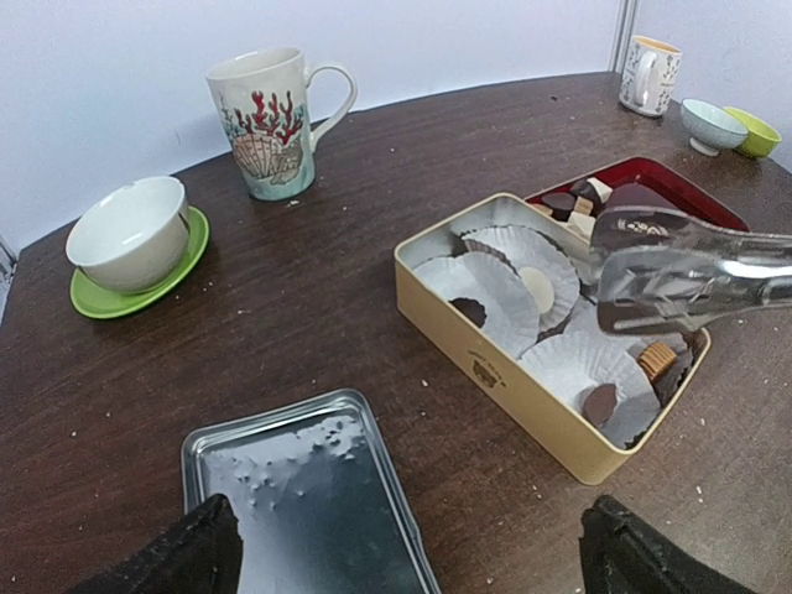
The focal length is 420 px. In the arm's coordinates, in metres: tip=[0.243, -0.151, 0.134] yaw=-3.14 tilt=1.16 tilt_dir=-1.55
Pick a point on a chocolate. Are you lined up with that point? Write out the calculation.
Chocolate: at (559, 203)
Where the gripper would land if lowered straight down: (417, 575)
Error right in the picture ≈ 0.129 m
Error up in the picture ≈ 0.284 m
Picture right, in the arm's axes = (cos(yaw), sin(yaw)) = (cos(-3.14), sin(-3.14)) = (-1.000, -0.002)
Picture up, in the arm's axes = (-sin(yaw), cos(yaw)) = (0.002, -1.000)
Move = error right × picture right + error up × picture up = 0.129 × (-1.000, -0.002) + 0.284 × (0.002, -1.000) = (-0.128, -0.284) m
Target = tip + move = (0.243, -0.151) + (-0.128, -0.284) = (0.115, -0.435) m
Length of the move = √((-0.128)² + (-0.284)²) = 0.312 m
Lined up (within 0.02 m)? 0.312 ≥ 0.02, so no
